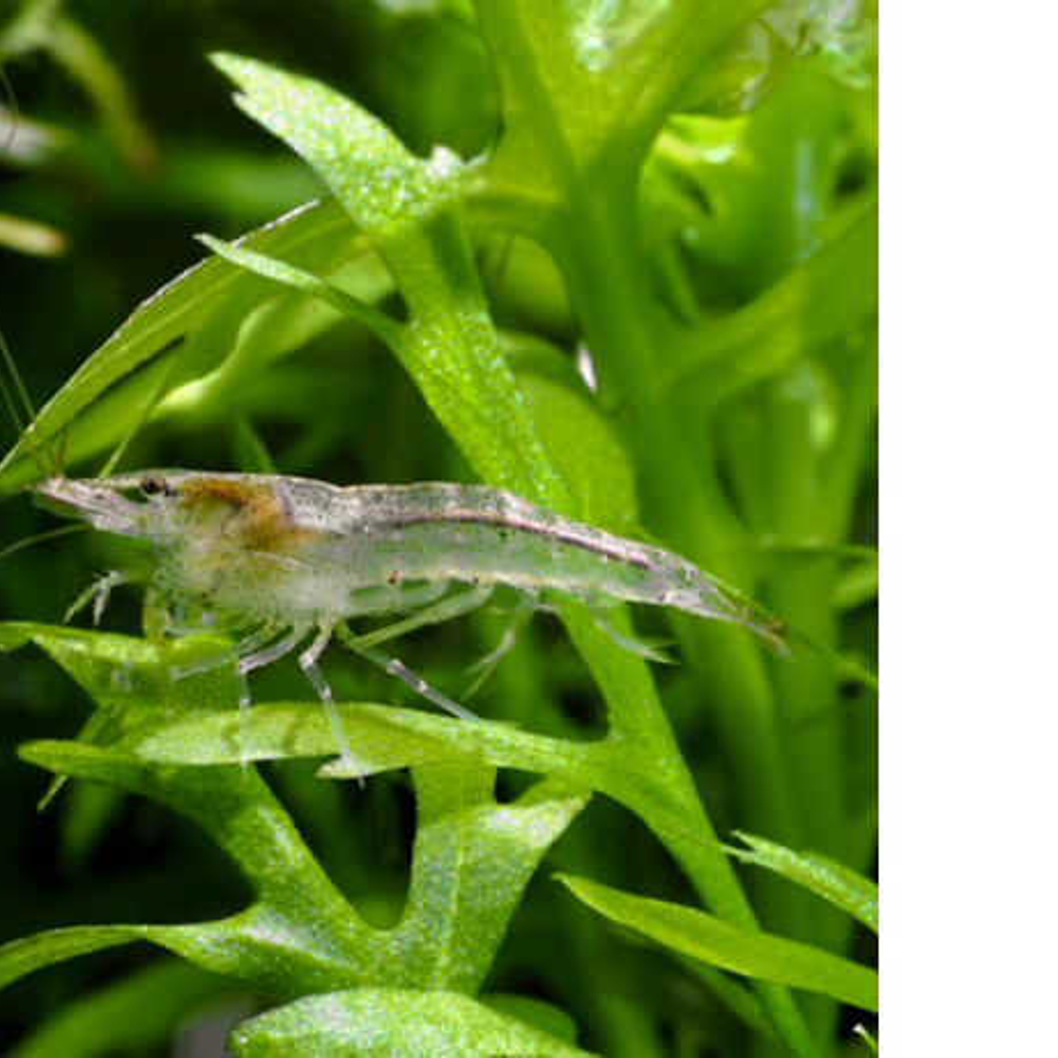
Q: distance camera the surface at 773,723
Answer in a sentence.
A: In this image, the depth of the surface at 773,723 is roughly 3.3 inches.
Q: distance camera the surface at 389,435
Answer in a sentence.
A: Along the camera's viewing axis, the surface at 389,435 is 3.4 inches out.
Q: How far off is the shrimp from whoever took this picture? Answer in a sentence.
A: The camera depth at the shrimp is 3.0 inches.
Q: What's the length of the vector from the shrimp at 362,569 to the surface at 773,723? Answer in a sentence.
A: Taking depth into account, the shrimp at 362,569 and the surface at 773,723 are 0.8 inches apart.
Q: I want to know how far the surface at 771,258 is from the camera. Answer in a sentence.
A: From the lens, the surface at 771,258 is about 3.6 inches away.
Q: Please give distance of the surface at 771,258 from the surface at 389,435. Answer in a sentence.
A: The straight-line distance between the surface at 771,258 and the surface at 389,435 is 0.8 inches.
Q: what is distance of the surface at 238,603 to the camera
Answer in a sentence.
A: The z-distance from the camera to the surface at 238,603 is 2.9 inches.
